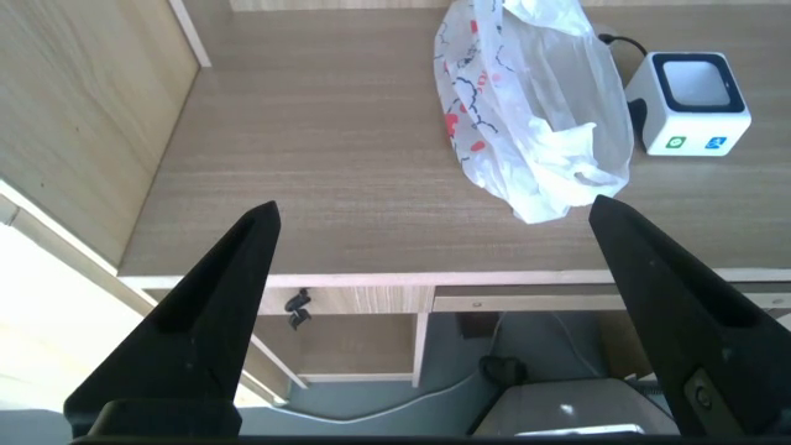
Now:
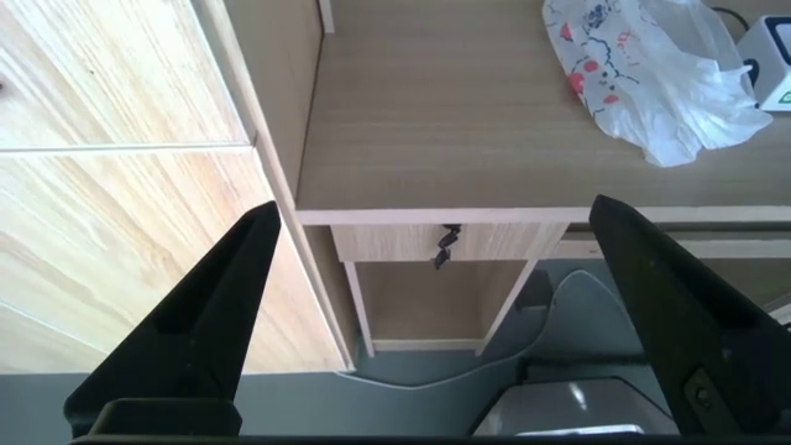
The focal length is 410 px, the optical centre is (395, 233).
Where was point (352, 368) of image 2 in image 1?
[283, 402]
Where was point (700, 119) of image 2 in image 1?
[548, 178]
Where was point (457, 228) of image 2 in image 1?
[305, 291]
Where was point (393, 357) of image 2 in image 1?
[330, 389]
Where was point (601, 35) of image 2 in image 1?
[467, 75]
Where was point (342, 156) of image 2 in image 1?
[184, 212]
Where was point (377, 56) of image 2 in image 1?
[252, 93]
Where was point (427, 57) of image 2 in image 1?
[304, 94]
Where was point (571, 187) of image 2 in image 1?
[424, 247]
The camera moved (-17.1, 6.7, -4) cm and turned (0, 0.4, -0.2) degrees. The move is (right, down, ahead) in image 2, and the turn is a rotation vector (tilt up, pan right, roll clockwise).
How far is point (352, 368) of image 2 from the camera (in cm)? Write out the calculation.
Same point in image 1: (283, 402)
Lens distortion: small
With the camera's turn undone = (283, 402) rotated by (0, -0.4, 0.2) degrees = (279, 402)
Disparity in x = 279 - 352 = -73 px
Pixels from centre = 279 - 395 = -116 px
Depth = (focal length · move right - pixels from centre · move ahead) / disparity = (410 · (-17.1) - (-116) · (-4)) / (-73) = (-7011 - 464) / (-73) = -7475 / (-73) = 102.4 cm
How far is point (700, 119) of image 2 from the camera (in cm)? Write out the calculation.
Same point in image 1: (548, 178)
Lens distortion: small
With the camera's turn undone = (548, 178) rotated by (0, -0.4, 0.2) degrees = (545, 179)
Disparity in x = 545 - 700 = -155 px
Pixels from centre = 545 - 395 = 150 px
Depth = (focal length · move right - pixels from centre · move ahead) / disparity = (410 · (-17.1) - 150 · (-4)) / (-155) = (-7011 - (-600)) / (-155) = -6411 / (-155) = 41.4 cm
